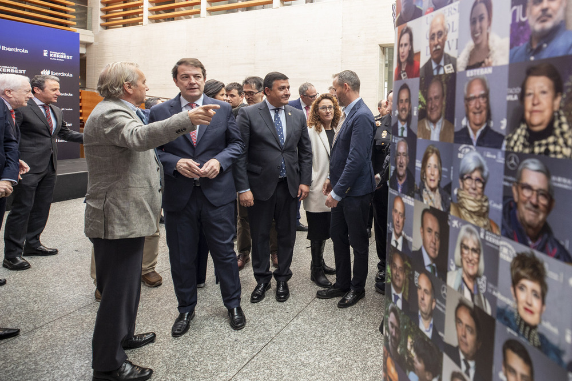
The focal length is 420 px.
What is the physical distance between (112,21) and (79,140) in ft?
32.1

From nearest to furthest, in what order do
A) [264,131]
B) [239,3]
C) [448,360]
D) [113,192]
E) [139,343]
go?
[448,360]
[113,192]
[139,343]
[264,131]
[239,3]

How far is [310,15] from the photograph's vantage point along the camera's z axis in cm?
916

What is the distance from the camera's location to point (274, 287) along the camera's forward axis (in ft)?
10.4

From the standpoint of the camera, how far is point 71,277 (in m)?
3.31

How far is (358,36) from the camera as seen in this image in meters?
8.66

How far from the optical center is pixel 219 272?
2572 millimetres

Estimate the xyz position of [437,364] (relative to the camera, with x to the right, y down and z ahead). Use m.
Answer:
(0.40, 0.46, 1.11)

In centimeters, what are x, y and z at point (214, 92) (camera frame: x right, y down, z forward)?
(-63, -86, 370)

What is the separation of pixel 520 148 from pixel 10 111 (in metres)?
3.04

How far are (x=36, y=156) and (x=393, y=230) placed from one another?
3.61 meters

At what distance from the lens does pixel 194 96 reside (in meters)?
2.49

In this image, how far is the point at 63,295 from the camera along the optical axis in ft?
9.74

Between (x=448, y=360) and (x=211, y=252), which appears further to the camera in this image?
(x=211, y=252)

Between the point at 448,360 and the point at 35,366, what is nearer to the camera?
the point at 448,360

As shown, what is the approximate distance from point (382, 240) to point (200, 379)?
1.73 meters

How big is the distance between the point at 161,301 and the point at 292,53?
768cm

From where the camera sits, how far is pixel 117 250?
6.34 ft

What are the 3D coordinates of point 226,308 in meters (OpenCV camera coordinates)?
(-0.39, 0.78, 2.79)

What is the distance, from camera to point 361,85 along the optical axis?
863 cm

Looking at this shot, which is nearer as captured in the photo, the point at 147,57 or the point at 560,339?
the point at 560,339

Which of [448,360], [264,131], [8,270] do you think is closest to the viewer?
[448,360]

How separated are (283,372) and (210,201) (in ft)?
3.33
